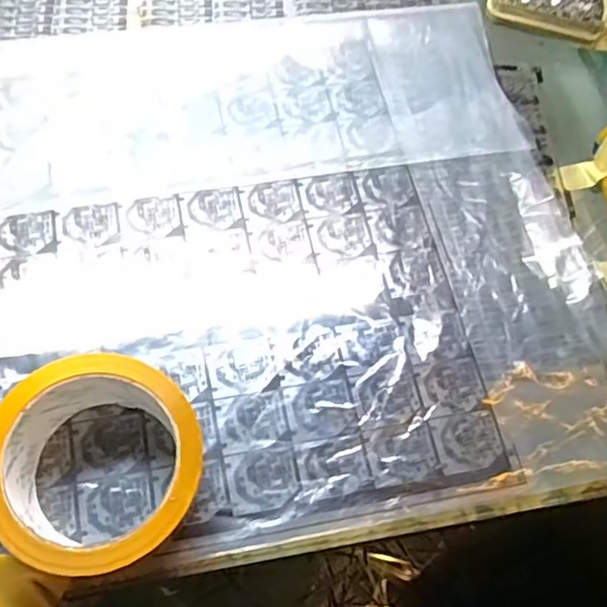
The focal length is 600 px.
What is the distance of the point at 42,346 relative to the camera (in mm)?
334

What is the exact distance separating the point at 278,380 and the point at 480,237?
6.59 inches

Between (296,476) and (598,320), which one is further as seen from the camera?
(598,320)

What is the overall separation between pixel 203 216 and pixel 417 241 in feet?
0.46

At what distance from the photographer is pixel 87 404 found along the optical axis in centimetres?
32.1

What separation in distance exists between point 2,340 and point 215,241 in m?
0.14

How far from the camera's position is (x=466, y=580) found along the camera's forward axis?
1.03m

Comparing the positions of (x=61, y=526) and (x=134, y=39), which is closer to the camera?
(x=61, y=526)

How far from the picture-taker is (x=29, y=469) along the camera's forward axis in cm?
29.2

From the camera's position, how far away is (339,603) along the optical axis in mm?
1031

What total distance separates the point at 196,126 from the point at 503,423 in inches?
10.75

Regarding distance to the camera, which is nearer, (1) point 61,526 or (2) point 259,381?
(1) point 61,526

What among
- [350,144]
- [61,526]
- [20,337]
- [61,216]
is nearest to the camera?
[61,526]

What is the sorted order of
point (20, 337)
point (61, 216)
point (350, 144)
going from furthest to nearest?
point (350, 144) → point (61, 216) → point (20, 337)

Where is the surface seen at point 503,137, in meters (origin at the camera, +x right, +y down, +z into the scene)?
(0.139, -0.116, 0.444)

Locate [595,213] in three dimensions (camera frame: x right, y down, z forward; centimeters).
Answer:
(19.9, -6.1, 43.8)

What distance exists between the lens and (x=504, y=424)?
356mm

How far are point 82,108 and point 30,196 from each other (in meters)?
0.08

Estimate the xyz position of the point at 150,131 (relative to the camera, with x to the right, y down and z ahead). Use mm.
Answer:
(-105, -117, 404)

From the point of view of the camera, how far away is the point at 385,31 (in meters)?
0.47

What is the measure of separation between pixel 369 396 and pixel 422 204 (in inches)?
5.54

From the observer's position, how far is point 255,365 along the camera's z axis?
13.67 inches

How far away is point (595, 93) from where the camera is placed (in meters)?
0.71
